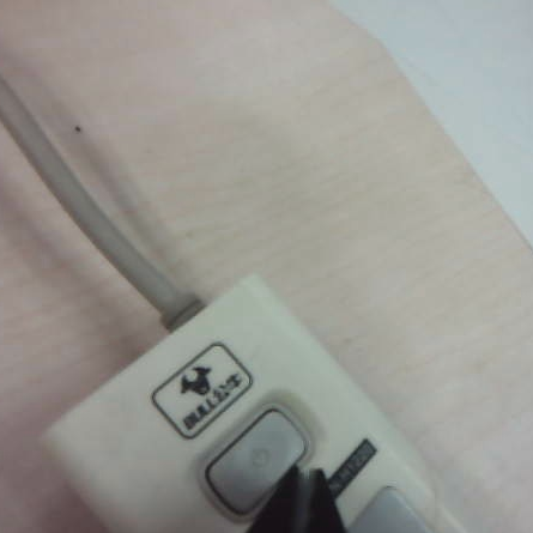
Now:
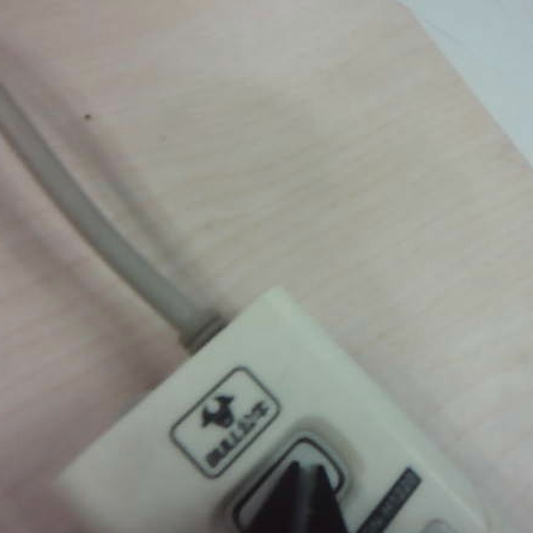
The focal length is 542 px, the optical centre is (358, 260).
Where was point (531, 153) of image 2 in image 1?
[490, 183]
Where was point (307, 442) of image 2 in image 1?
[275, 412]
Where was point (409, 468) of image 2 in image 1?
[366, 440]
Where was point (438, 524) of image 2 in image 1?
[391, 489]
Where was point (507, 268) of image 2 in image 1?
[466, 283]
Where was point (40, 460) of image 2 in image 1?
[27, 434]
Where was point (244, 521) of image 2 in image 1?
[215, 478]
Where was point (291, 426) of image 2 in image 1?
[262, 397]
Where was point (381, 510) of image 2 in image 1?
[339, 475]
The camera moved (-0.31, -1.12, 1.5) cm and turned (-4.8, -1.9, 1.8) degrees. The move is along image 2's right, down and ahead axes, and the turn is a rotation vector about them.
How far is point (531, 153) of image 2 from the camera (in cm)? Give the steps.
Same point in image 1: (490, 183)
Lens distortion: small
With the camera's turn undone = (490, 183) rotated by (4.8, 1.9, -1.8) degrees = (508, 131)
Shift in x = 508 - 531 = -23 px
Pixels from centre = 508 - 358 = 150 px
Depth = (focal length · move right - pixels from centre · move ahead) / shift = (542 · (-0.31) - 150 · 1.5) / (-23) = (-168.02 - 225) / (-23) = -393.02 / (-23) = 17.1 cm
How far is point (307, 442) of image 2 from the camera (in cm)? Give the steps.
Same point in image 1: (275, 412)
Lens distortion: small
With the camera's turn undone = (275, 412) rotated by (4.8, 1.9, -1.8) degrees = (299, 366)
Shift in y = 366 - 442 = -76 px
Pixels from centre = 366 - 260 = 106 px
Depth = (focal length · move down - pixels from centre · move ahead) / shift = (542 · (-1.12) - 106 · 1.5) / (-76) = (-607.04 - 159) / (-76) = -766.04 / (-76) = 10.1 cm
